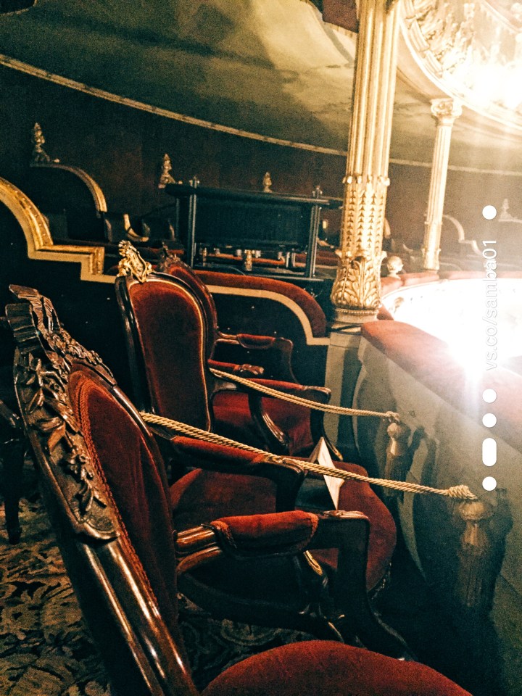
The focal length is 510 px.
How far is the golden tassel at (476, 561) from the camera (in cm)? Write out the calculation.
Endpoints: (475, 500), (474, 609)
Real span ~ 28.9 cm
Span in pixels = sqrt((475 - 474)**2 + (609 - 500)**2) = 109 px
Depth = focal length * real span / span in pixels = 510 * 28.9 / 109 = 135.2 cm
